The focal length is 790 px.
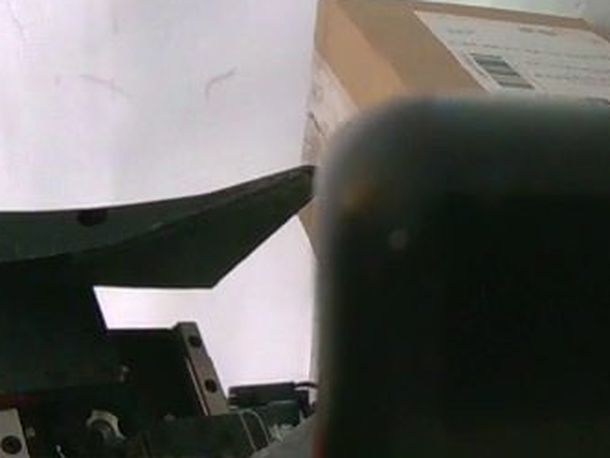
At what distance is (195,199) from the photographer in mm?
301

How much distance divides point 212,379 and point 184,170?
0.503 m

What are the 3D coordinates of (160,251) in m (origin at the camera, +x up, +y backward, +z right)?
(-0.008, -0.308, -0.050)

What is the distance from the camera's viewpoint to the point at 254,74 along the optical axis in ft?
2.537

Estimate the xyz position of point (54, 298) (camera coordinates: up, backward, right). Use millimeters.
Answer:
(-24, -301, -83)

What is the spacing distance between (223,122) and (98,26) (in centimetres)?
13.4

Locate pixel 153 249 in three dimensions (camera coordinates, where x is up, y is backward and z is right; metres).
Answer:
(-0.007, -0.305, -0.052)

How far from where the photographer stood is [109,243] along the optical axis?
0.295m

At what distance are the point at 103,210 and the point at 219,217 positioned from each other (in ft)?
0.128

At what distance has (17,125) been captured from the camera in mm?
767

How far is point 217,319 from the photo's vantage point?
3.000 feet

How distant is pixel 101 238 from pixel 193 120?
50.4cm

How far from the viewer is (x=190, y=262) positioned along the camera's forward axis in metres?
0.318

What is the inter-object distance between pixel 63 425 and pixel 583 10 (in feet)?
0.862

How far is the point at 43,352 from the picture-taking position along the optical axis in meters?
0.285

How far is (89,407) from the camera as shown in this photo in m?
0.293

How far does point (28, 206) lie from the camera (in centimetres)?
80.5
